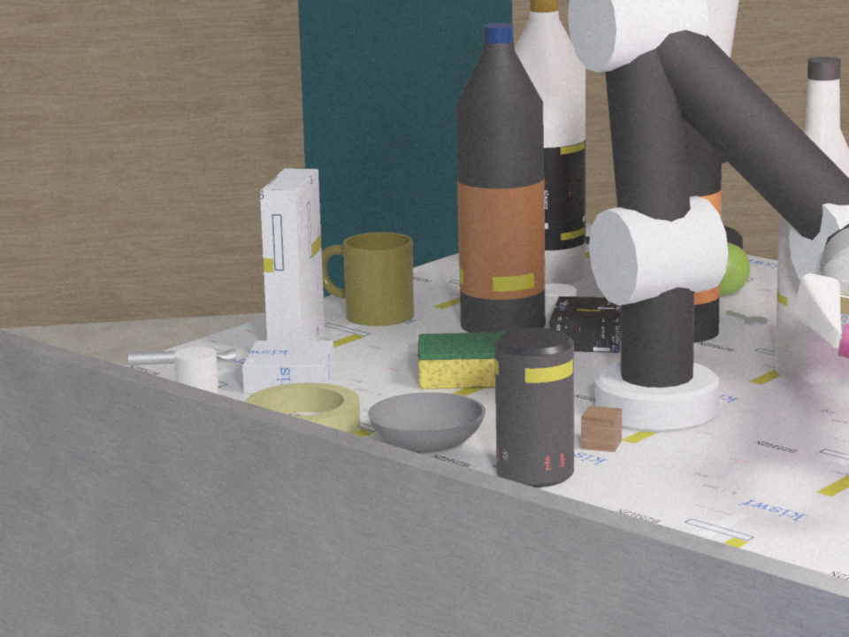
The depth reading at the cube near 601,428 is 1.91 m.
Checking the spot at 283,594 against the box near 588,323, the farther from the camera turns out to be the box near 588,323.
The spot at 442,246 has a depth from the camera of 3.88 m.
